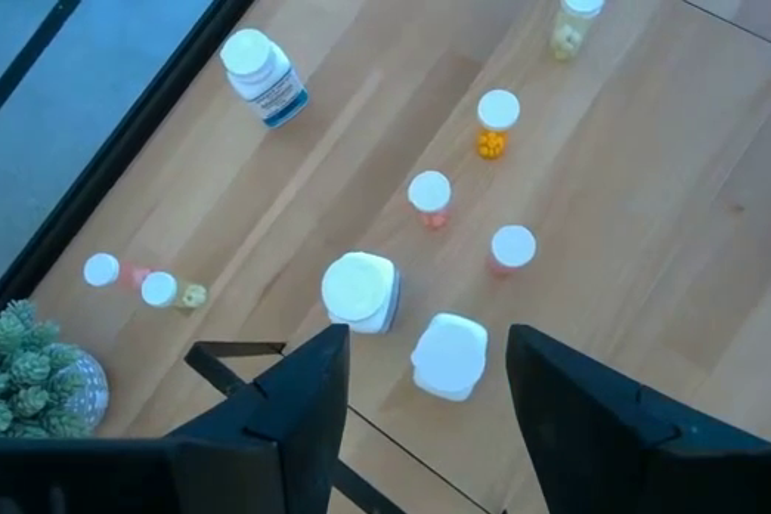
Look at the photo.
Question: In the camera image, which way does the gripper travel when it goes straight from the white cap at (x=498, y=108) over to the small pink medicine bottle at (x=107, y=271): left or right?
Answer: left

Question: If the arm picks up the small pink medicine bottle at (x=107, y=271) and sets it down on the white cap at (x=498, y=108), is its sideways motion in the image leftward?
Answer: no

